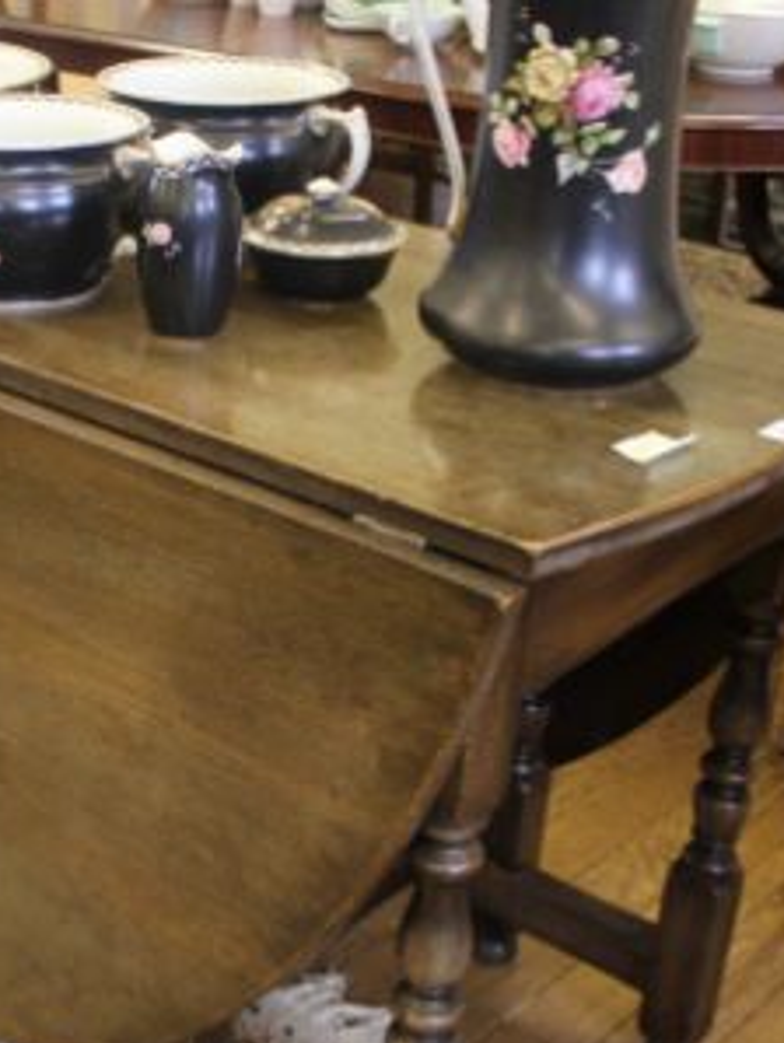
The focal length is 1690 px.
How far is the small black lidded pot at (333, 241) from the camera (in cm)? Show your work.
Endpoints: (243, 241), (403, 241)
True size ~ 11.4 cm
Size in pixels = 403 - 243 = 160 px
Distance = focal length * true size / size in pixels = 1690 * 11.4 / 160 = 120.4 cm
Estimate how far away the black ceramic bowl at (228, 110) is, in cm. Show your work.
Endpoints: (104, 94), (365, 110)
True size ~ 19.9 cm
Size in pixels = sqrt((365 - 104)**2 + (110 - 94)**2) = 261 px
Distance = focal length * true size / size in pixels = 1690 * 19.9 / 261 = 128.9 cm
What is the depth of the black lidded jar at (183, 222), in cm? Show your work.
Endpoints: (191, 132), (182, 339)
True size ~ 13.6 cm
Size in pixels = sqrt((191 - 182)**2 + (339 - 132)**2) = 207 px
Distance = focal length * true size / size in pixels = 1690 * 13.6 / 207 = 111.0 cm
